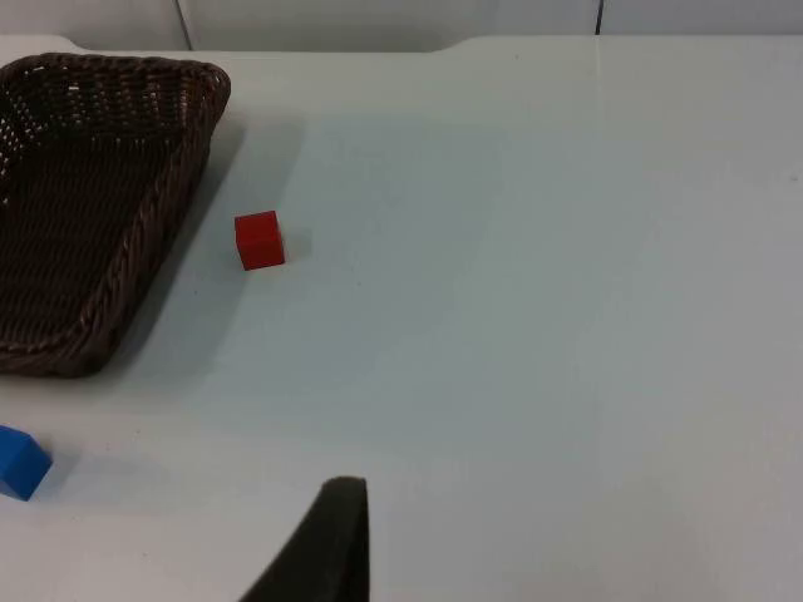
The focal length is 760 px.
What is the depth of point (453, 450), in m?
0.450
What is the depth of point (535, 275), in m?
0.539
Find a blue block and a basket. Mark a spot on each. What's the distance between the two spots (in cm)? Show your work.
Blue block: pixel (23, 460), depth ~ 43.4 cm
Basket: pixel (107, 134), depth ~ 65.8 cm
Gap across the image ~ 24.1 cm
Depth gap = 65.8 - 43.4 = 22.4 cm
Distance = sqrt(gap across the image**2 + depth gap**2) = sqrt(24.1**2 + 22.4**2) = 32.9 cm
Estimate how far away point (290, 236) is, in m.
0.580
